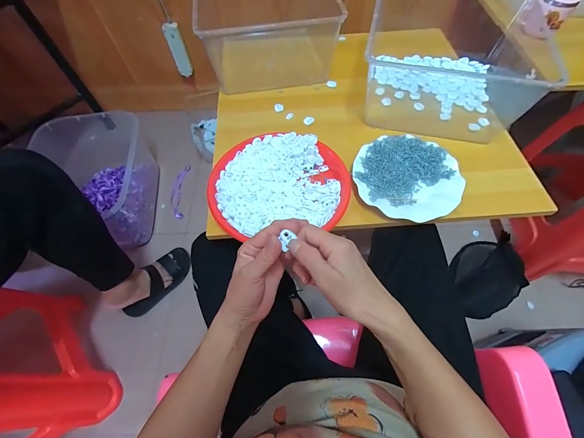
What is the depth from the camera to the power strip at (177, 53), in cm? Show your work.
Edges: (167, 21), (188, 77)
Actual span across the view ~ 21.4 cm
Span in the image = sqrt((188 - 167)**2 + (77 - 21)**2) = 60 px
Focal length ~ 280 px
Distance = focal length * actual span / span in the image = 280 * 21.4 / 60 = 99.9 cm
